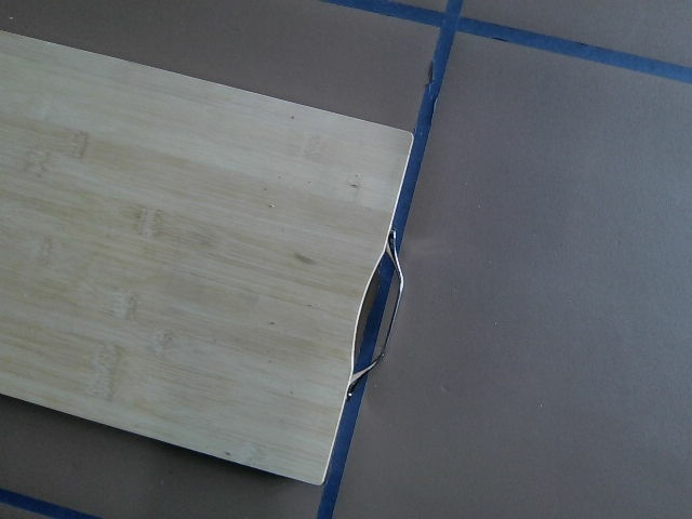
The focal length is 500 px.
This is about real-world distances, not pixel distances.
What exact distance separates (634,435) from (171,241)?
346 millimetres

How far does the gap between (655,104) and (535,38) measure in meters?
0.095

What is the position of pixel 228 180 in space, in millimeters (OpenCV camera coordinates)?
(-82, -54, 346)

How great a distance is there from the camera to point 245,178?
346 mm

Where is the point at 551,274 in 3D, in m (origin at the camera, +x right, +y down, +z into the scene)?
(0.142, 0.011, 0.346)

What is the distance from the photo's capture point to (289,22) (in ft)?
1.172

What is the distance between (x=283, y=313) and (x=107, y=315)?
12.3 cm

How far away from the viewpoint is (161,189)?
348 mm

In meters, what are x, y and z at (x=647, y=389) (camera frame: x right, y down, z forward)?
(0.206, 0.091, 0.343)

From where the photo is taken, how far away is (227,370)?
0.343 meters

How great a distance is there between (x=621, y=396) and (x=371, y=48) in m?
0.298

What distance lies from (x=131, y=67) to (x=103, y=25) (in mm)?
45

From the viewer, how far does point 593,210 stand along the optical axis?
0.346m

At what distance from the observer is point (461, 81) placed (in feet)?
1.149

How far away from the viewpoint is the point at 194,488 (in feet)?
1.153

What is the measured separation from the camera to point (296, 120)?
1.136ft

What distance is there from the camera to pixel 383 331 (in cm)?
34.9

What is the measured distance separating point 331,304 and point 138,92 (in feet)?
0.660
